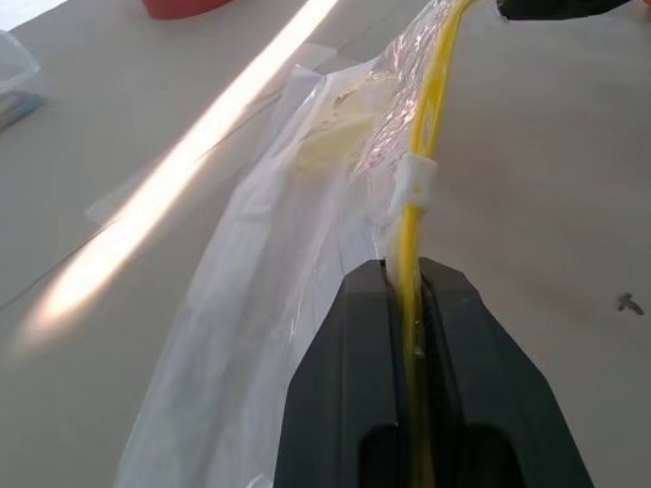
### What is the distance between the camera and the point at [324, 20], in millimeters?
348 mm

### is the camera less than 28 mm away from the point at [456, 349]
no

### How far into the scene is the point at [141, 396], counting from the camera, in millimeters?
174 mm

